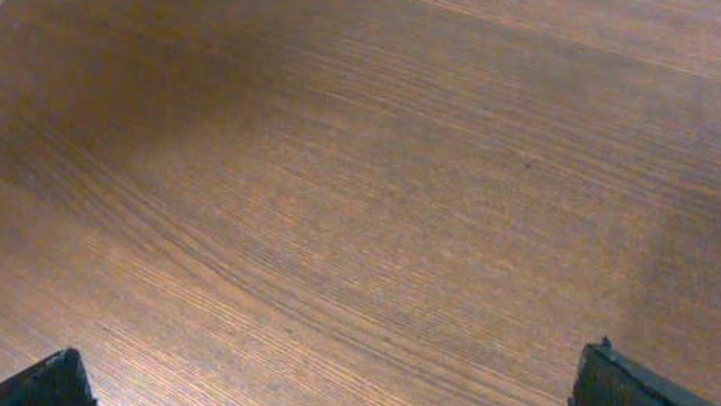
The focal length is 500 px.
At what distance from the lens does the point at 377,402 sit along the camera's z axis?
30.8 cm

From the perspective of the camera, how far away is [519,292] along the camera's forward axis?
1.053 ft

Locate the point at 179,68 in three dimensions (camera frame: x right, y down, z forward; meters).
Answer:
(-0.158, -0.117, 0.428)

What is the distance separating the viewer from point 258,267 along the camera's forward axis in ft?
1.15

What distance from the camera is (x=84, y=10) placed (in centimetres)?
47.4

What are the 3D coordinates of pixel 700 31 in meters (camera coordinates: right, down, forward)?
(0.247, -0.125, 0.373)

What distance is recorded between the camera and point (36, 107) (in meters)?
0.43

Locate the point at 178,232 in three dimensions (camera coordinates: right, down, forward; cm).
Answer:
(-13.7, 2.2, 36.9)

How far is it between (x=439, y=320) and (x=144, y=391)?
0.20 m

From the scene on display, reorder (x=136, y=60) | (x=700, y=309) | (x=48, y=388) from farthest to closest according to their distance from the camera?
(x=136, y=60) > (x=700, y=309) > (x=48, y=388)

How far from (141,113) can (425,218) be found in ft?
0.84

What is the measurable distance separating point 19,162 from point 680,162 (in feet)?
1.68

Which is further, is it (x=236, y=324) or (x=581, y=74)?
(x=581, y=74)

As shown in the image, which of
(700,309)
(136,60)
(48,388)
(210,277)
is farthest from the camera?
(136,60)

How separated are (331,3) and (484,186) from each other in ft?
0.69

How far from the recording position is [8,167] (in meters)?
0.41

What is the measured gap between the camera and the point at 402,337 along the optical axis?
320 millimetres

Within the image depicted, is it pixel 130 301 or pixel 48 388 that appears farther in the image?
pixel 130 301

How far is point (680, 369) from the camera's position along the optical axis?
294 millimetres

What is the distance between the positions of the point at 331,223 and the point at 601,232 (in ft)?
0.58

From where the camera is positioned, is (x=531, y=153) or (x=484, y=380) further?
(x=531, y=153)

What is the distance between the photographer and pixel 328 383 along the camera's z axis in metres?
0.32

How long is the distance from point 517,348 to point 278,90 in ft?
0.85
